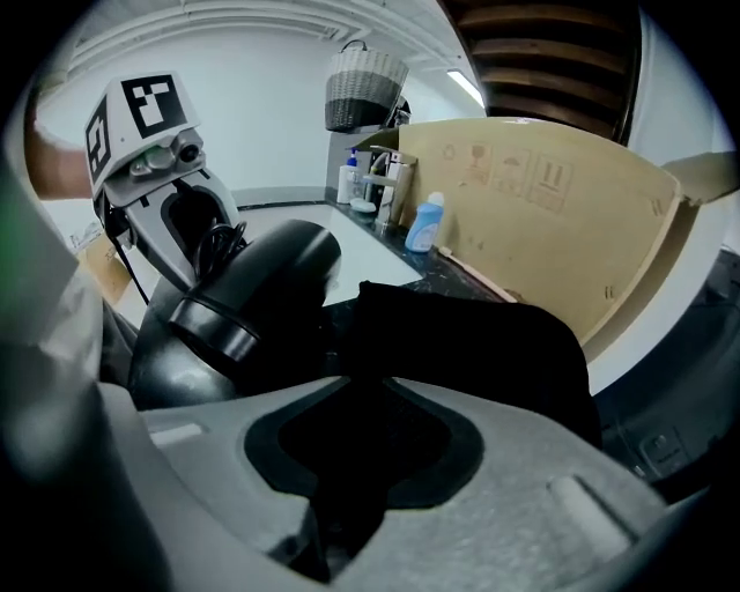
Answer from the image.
[request] Distance from camera to point (471, 261): does it exceed 10 cm? (yes/no)
[reply] Yes.
[request] What's the distance to point (416, 224) from the camera position?
[reply] About 30.0 cm.
[request] Straight-line distance, point (471, 261) to point (429, 208)?
[reply] About 12.8 cm.
[request] From where this photo was taken, how far away is point (248, 201)?
[reply] About 44.2 cm.
[request] Tell me the distance from the viewpoint to point (312, 158).
[reply] About 130.9 cm.
[request] Compute the norm of the vector from point (224, 202) to point (416, 224).
[reply] About 28.7 cm.
